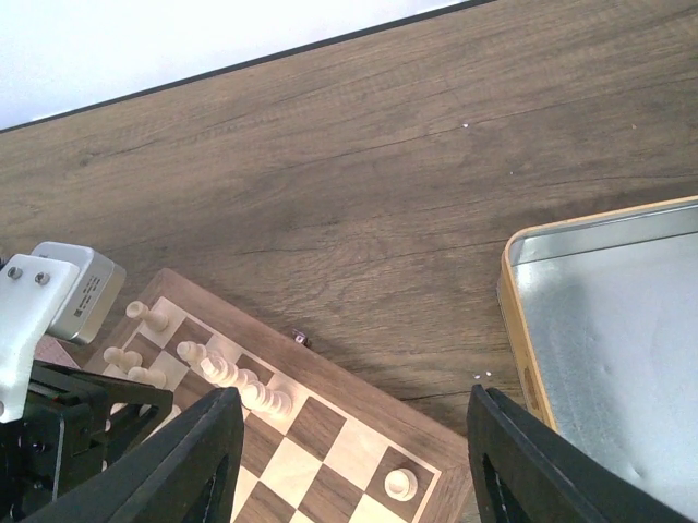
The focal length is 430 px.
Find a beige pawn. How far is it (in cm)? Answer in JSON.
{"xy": [136, 311], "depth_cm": 31.6}
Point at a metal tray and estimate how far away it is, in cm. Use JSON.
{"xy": [600, 289], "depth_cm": 29.4}
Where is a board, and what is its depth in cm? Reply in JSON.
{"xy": [316, 465], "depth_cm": 26.3}
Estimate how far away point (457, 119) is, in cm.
39.5
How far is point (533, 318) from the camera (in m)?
0.296
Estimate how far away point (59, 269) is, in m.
0.171
